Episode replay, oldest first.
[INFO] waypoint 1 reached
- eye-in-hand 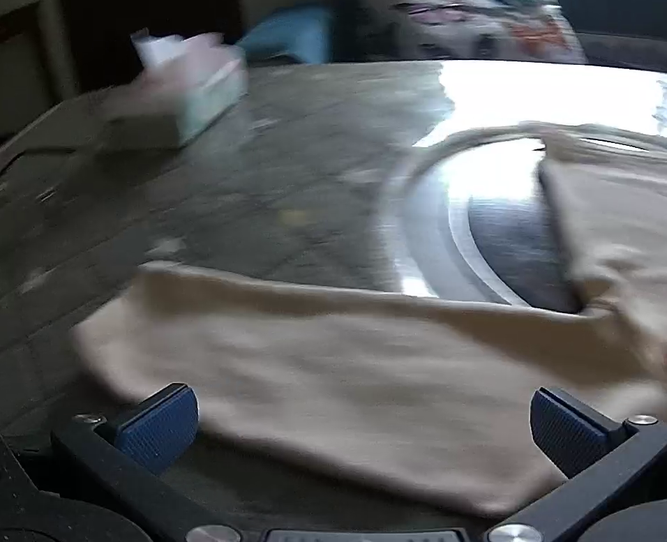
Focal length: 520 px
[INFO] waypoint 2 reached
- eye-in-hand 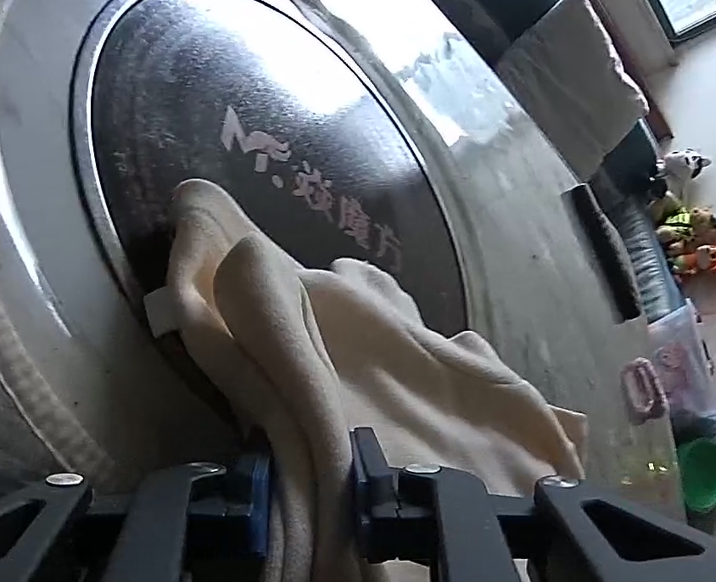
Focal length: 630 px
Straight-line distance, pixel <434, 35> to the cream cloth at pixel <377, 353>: 369 millimetres.
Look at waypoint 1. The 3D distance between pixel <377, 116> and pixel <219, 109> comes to 145 millimetres.
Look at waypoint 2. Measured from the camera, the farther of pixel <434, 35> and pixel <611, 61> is pixel <611, 61>.
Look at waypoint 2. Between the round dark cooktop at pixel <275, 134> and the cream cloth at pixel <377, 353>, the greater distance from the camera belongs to the round dark cooktop.
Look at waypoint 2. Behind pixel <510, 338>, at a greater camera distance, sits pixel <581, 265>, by 213 millimetres.
